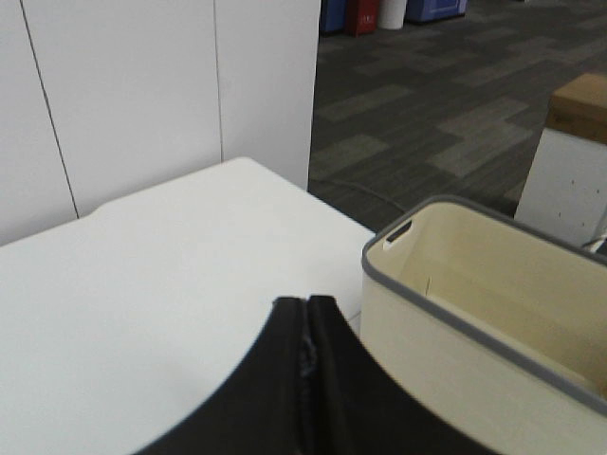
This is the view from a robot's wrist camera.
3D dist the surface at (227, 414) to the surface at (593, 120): 2.07m
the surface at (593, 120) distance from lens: 1.78m
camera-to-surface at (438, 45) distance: 4.96m
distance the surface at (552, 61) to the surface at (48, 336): 5.10m
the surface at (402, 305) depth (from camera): 0.59m
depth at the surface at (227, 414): 0.07m
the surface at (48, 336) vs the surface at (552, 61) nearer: The surface at (48, 336)
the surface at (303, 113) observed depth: 1.49m
